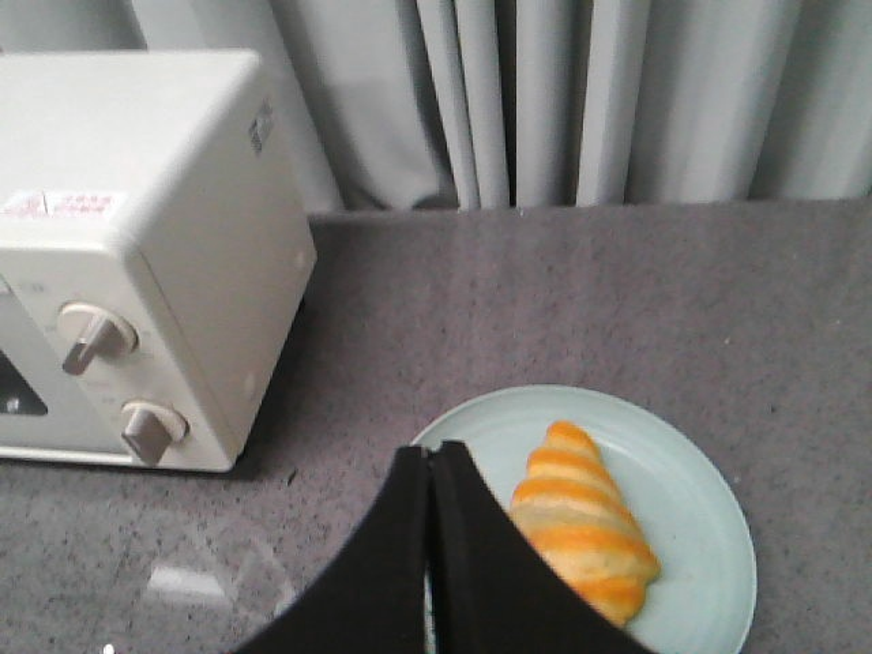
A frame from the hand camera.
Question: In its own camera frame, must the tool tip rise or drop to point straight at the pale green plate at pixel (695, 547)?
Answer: down

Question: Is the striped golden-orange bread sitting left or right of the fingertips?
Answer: right

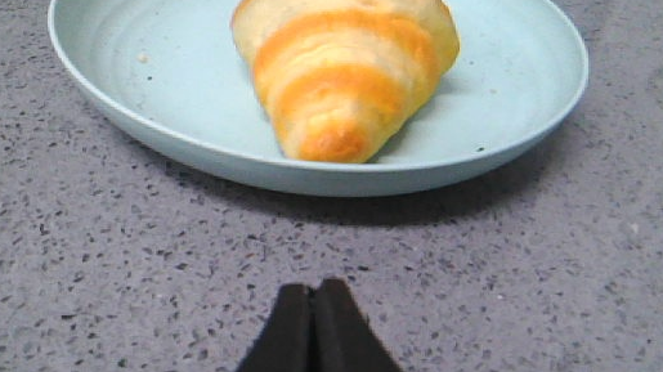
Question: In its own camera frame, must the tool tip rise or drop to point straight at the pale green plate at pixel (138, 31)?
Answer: up

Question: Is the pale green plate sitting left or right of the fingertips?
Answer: left

